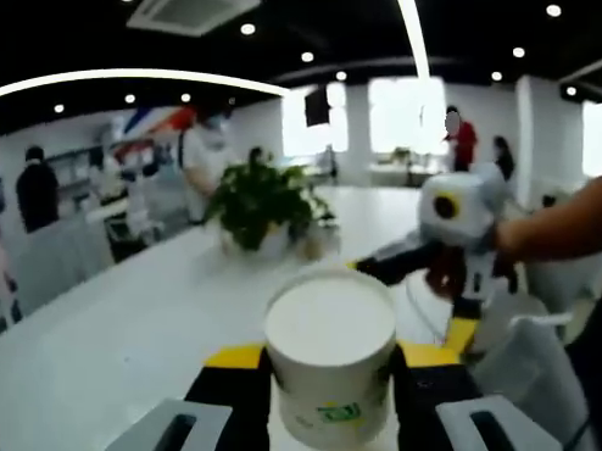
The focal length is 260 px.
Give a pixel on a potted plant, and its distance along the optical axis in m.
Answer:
(262, 209), 0.727 m

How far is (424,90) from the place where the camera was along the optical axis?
4.122 metres

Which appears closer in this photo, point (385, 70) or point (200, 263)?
point (200, 263)

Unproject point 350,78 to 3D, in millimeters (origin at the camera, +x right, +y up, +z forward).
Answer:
(973, 3106, 4779)

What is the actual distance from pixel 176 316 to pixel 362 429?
590mm

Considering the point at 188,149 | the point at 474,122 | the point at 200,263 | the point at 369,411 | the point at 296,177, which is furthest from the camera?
the point at 474,122

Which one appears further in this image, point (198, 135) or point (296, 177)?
point (198, 135)

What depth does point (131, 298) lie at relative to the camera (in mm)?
641

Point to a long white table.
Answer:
(92, 349)

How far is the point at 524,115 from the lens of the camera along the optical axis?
9.736ft

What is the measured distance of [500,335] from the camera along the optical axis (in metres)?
0.357

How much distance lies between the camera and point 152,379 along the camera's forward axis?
0.360 metres

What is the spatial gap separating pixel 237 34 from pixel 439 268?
3.910 metres

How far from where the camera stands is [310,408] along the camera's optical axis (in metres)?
0.086

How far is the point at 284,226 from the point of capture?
2.656 ft

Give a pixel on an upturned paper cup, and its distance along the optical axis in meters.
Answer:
(329, 367), 0.074 meters

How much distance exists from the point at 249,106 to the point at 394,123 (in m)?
3.623

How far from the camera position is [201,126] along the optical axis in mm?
1402

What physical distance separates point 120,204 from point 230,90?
4.032 metres

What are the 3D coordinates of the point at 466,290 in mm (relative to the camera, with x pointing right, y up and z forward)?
(148, -58, 194)
